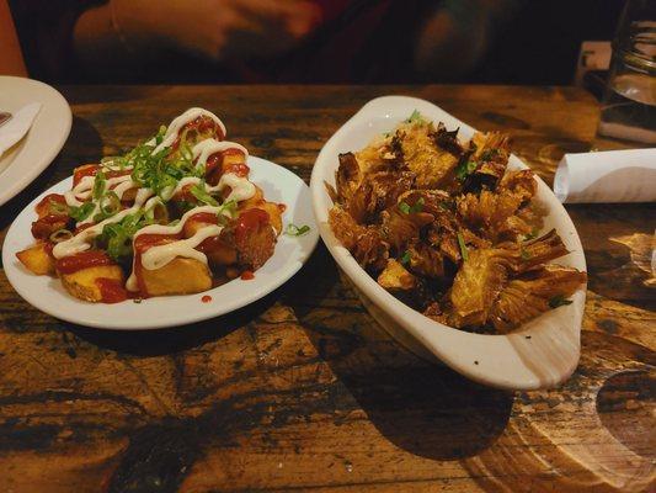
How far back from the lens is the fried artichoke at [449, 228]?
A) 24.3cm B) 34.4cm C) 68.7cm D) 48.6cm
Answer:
D
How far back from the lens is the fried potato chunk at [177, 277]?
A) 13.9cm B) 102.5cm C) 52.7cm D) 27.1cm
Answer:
C
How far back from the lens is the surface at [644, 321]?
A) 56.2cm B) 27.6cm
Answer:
A
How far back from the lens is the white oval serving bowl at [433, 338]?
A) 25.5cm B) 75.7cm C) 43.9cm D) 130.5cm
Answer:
C
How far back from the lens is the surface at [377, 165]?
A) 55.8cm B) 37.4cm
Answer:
A
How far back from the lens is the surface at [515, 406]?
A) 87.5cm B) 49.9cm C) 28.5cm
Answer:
B
